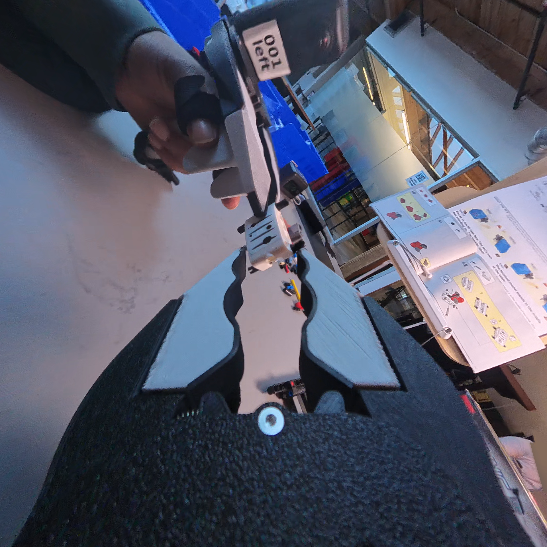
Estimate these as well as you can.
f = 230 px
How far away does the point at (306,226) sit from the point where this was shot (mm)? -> ~630 millimetres.
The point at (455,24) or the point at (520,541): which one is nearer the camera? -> The point at (520,541).
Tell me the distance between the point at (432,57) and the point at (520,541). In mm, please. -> ~5805 millimetres.
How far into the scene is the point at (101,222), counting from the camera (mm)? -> ~170 millimetres.
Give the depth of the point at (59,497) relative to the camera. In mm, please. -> ~44 millimetres.
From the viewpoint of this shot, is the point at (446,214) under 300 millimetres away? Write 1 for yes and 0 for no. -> 0
